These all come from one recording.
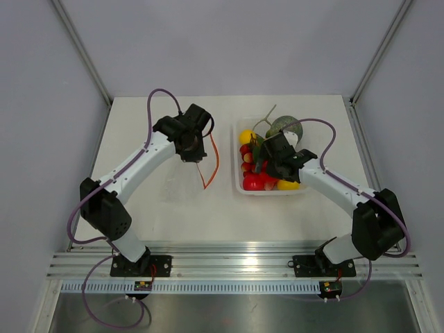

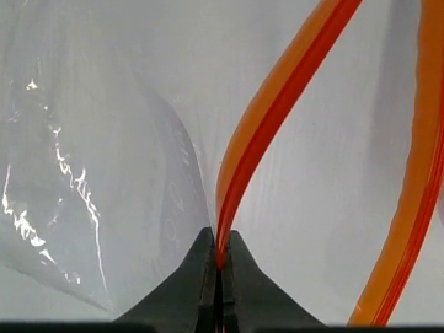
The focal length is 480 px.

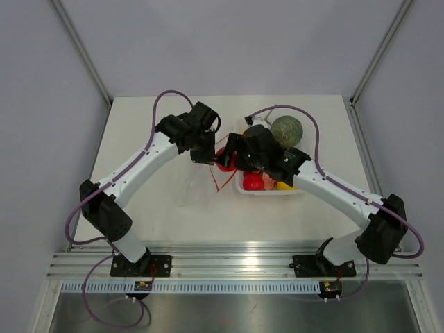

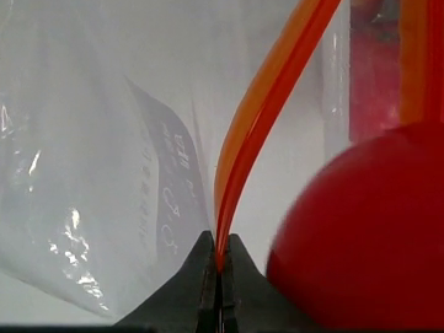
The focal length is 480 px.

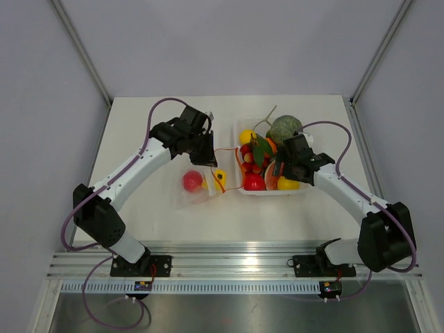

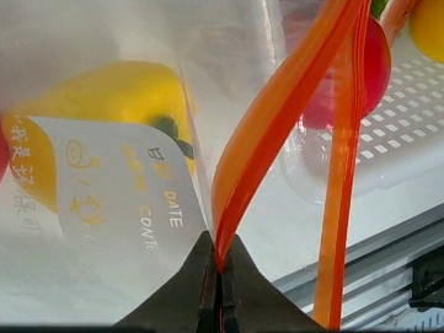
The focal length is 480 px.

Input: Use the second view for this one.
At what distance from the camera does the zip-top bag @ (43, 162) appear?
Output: 12.3 inches
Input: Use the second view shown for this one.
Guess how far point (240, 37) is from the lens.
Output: 11.6 inches
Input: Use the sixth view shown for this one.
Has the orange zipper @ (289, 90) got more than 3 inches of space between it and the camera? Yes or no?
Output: Yes
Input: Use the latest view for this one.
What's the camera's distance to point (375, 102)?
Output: 11.5 inches
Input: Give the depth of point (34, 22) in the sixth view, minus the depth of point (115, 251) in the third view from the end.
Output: -3.2 inches
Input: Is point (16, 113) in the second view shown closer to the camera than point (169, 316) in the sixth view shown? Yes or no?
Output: No
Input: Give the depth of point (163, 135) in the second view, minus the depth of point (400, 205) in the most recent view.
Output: -5.4 inches
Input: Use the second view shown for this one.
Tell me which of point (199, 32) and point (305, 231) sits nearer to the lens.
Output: Point (199, 32)
